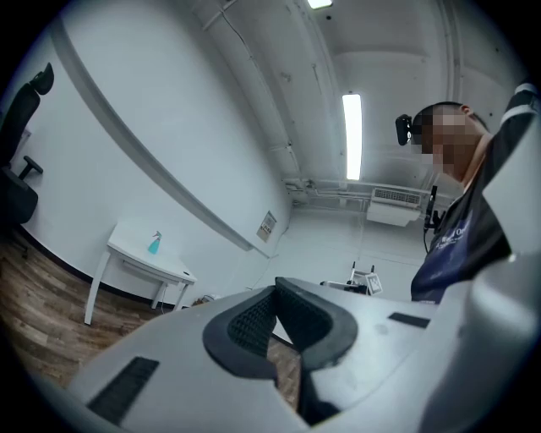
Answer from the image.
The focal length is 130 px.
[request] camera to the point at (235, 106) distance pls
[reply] About 1.42 meters.
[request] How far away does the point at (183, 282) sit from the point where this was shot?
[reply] About 0.90 meters.
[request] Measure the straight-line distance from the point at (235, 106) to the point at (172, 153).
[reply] About 1.13 meters.
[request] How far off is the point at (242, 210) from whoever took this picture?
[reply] About 1.90 meters.
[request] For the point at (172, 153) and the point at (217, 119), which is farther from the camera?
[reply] The point at (217, 119).
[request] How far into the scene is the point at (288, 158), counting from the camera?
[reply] About 2.29 meters.
